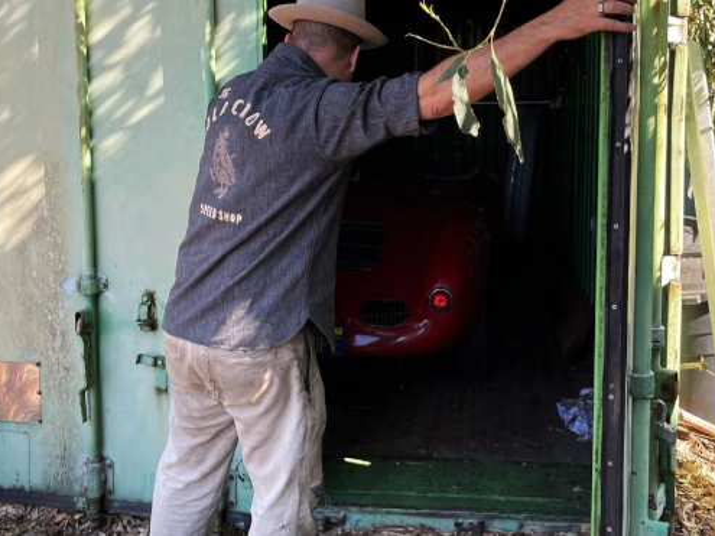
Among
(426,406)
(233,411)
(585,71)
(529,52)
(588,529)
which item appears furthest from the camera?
(585,71)

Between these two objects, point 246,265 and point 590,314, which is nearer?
point 246,265

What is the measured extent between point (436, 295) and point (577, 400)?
983mm

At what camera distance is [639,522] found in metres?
3.66

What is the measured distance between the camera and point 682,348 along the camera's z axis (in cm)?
529

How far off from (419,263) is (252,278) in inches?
96.6

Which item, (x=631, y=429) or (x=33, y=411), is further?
(x=33, y=411)

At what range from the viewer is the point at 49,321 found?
14.4ft

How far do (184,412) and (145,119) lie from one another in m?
1.33

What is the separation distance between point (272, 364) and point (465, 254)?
256 centimetres

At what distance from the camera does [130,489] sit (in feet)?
14.4

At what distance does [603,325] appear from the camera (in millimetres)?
3316

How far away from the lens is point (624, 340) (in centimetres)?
332

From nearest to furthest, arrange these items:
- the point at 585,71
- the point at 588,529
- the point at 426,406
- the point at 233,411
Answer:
1. the point at 233,411
2. the point at 588,529
3. the point at 426,406
4. the point at 585,71

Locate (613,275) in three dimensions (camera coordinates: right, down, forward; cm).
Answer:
(82, 2, 322)

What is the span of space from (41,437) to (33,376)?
279mm

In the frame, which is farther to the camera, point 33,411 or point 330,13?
point 33,411

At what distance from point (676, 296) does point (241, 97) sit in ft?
6.40

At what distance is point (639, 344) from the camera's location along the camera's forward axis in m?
3.63

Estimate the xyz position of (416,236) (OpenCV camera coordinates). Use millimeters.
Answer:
(349, -187, 5885)

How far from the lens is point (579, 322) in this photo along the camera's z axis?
6.35 metres

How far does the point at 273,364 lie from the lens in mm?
3281

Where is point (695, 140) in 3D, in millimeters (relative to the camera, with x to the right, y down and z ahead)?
(1428, -537, 4228)
